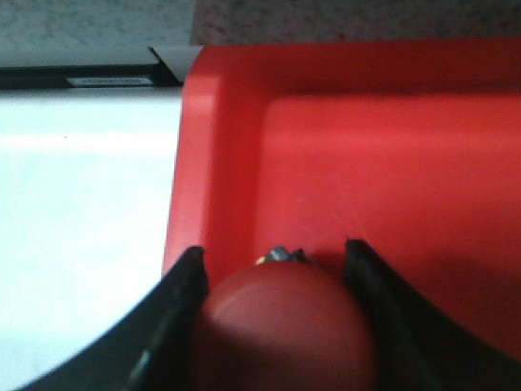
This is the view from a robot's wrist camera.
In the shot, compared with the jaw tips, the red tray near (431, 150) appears higher.
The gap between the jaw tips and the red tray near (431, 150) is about 9.2 centimetres.
